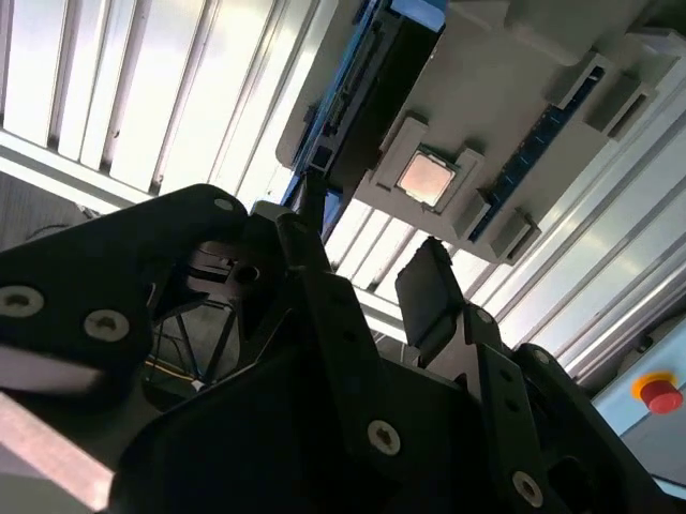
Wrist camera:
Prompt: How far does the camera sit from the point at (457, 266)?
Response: 14 inches.

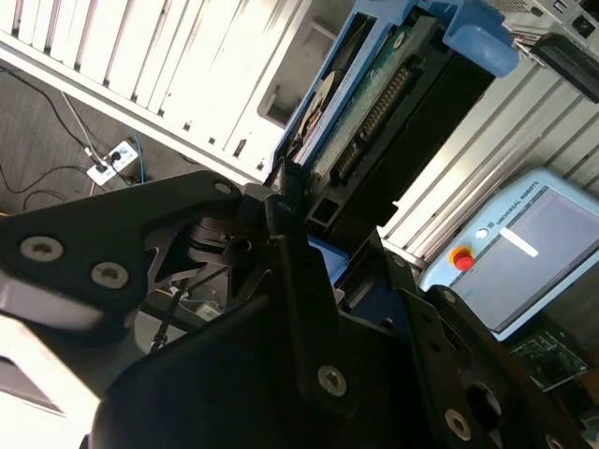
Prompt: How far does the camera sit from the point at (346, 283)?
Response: 5 inches.

